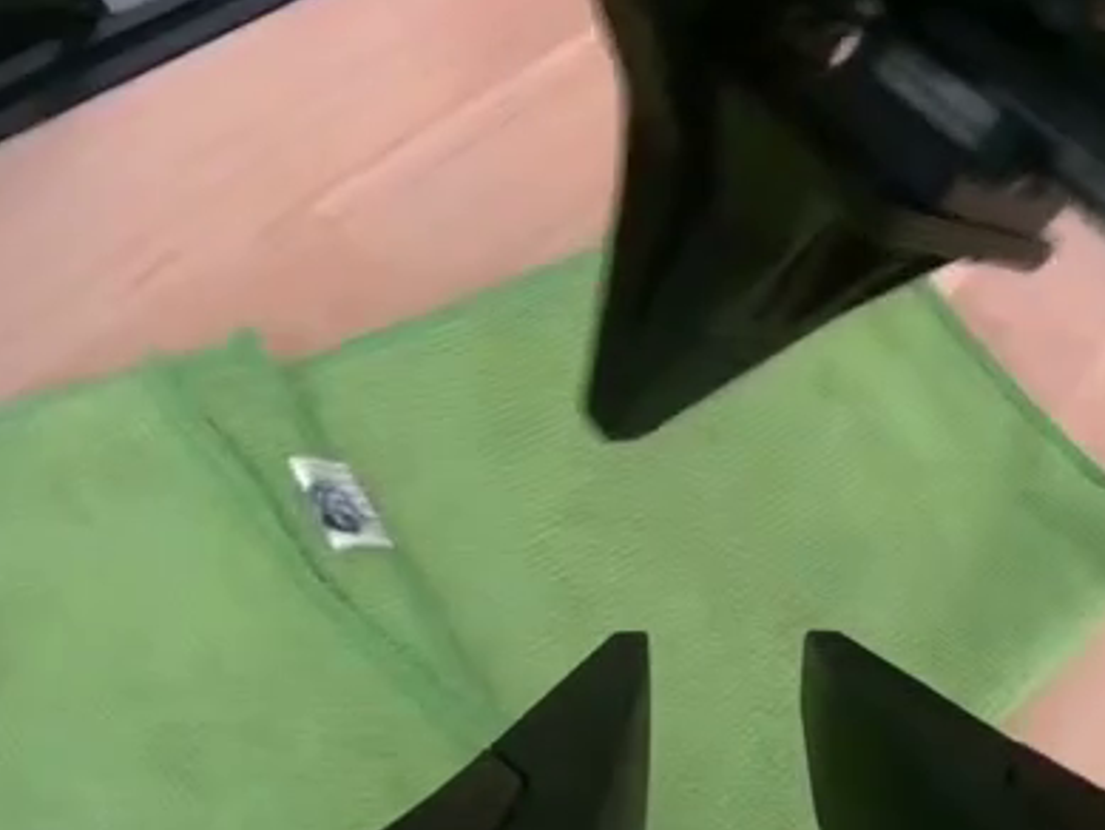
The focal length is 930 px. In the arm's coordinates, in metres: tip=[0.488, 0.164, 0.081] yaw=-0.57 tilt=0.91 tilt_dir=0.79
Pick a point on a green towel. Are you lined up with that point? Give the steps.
Green towel: at (80, 663)
Where the gripper would land if lowered vertically: (593, 811)
Error right in the picture ≈ -0.096 m
Error up in the picture ≈ 0.020 m
Picture right, in the arm's axes = (cos(yaw), sin(yaw)) = (cos(-0.57), sin(-0.57)) = (0.842, -0.540)
Picture up, in the arm's axes = (-sin(yaw), cos(yaw)) = (0.540, 0.842)
Move = error right · picture right + error up · picture up = -0.096 · (0.842, -0.540) + 0.020 · (0.540, 0.842) = (-0.070, 0.069) m
Goal = tip + move = (0.488, 0.164) + (-0.070, 0.069) = (0.418, 0.233) m
Length of the move = √((-0.070)² + 0.069²) = 0.098 m
Lined up (within 0.02 m)? 0.098 ≥ 0.02, so no
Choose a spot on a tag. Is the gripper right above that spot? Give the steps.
Tag: at (339, 501)
Where the gripper would land if lowered vertically: (593, 811)
Error right in the picture ≈ -0.057 m
Error up in the picture ≈ 0.059 m
Picture right, in the arm's axes = (cos(yaw), sin(yaw)) = (cos(-0.57), sin(-0.57)) = (0.842, -0.540)
Picture up, in the arm's axes = (-sin(yaw), cos(yaw)) = (0.540, 0.842)
Move = error right · picture right + error up · picture up = -0.057 · (0.842, -0.540) + 0.059 · (0.540, 0.842) = (-0.016, 0.080) m
Goal = tip + move = (0.488, 0.164) + (-0.016, 0.080) = (0.472, 0.244) m
Length of the move = √((-0.016)² + 0.080²) = 0.082 m
Lined up (within 0.02 m)? 0.082 ≥ 0.02, so no
